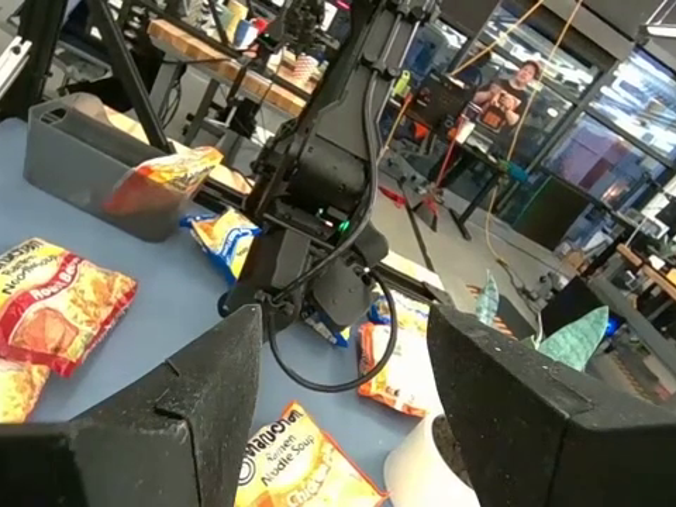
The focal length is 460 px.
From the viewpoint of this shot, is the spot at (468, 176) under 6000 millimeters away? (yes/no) Yes
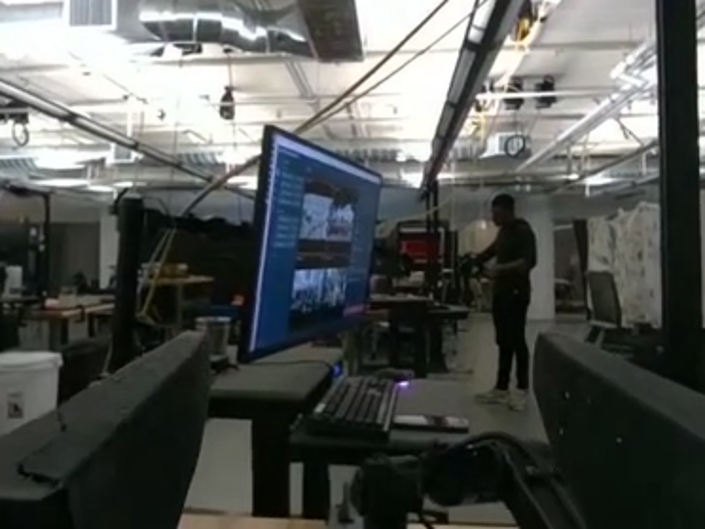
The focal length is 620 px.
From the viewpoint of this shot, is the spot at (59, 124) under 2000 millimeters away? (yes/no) No
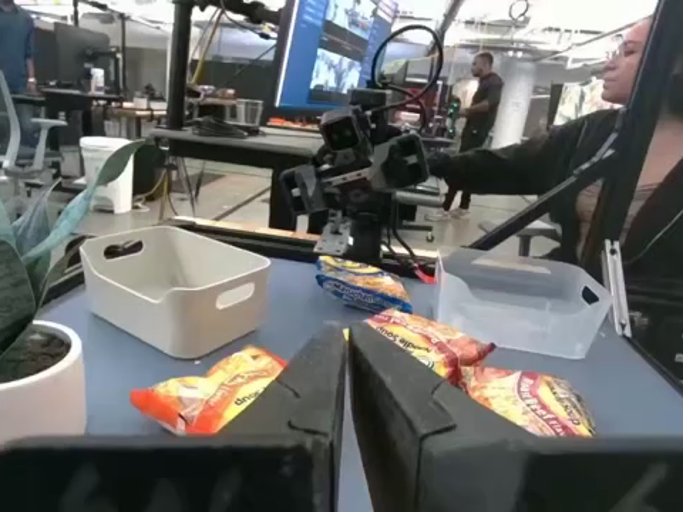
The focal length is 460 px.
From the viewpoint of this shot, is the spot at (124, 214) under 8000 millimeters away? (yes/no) Yes
